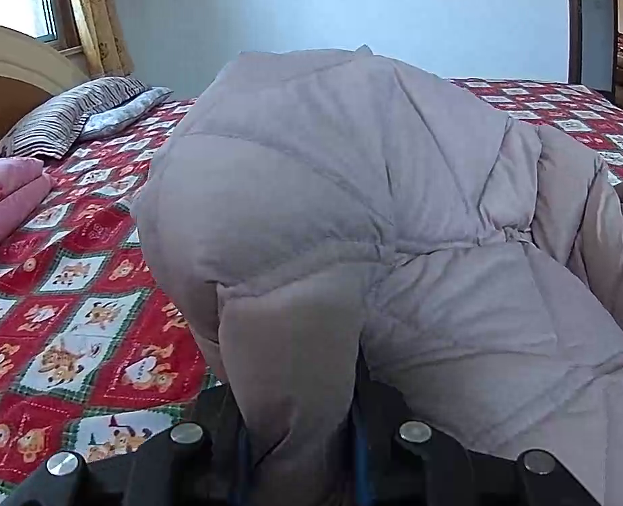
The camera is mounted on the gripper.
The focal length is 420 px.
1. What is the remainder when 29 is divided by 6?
The remainder is 5.
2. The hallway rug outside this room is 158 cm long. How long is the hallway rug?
The hallway rug is 158 cm long.
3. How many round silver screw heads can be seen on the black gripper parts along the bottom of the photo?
There are four round silver screw heads.
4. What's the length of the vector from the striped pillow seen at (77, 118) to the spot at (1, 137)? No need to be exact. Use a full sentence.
The distance from the striped pillow seen at (77, 118) to the spot at (1, 137) is 31 cm.
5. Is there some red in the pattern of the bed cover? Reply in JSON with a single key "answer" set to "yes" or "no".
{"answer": "yes"}
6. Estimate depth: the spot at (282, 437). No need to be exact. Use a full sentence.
Looking through the camera, the spot at (282, 437) is about 9 cm away.
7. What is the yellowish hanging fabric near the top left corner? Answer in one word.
Curtain
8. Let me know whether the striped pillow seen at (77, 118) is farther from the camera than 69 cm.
yes
